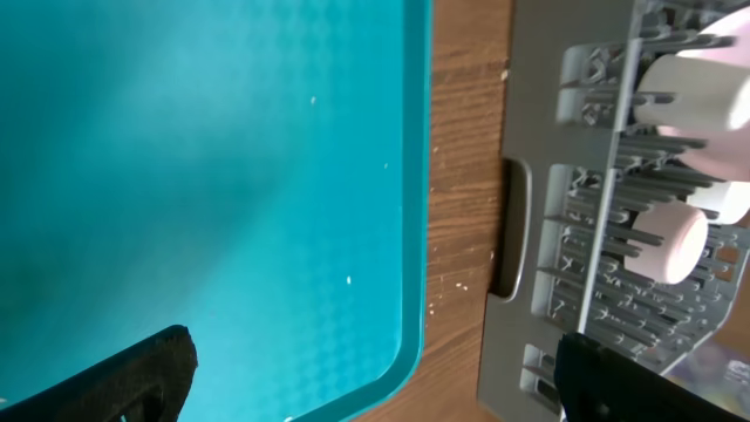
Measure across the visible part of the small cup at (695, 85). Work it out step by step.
Real size: about 7.0 cm
Edges: (689, 130), (699, 60)
Size in pixels = sqrt((699 - 689)^2 + (130 - 60)^2) = 71 px
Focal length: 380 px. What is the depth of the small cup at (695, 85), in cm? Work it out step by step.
Distance from the camera = focal length * real size / size in pixels = 380 * 7.0 / 71 = 37.5 cm
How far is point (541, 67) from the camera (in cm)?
32.4
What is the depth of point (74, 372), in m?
0.219
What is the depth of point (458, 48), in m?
0.313
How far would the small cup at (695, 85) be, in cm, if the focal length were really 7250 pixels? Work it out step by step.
Distance from the camera = focal length * real size / size in pixels = 7250 * 7.0 / 71 = 714.8 cm
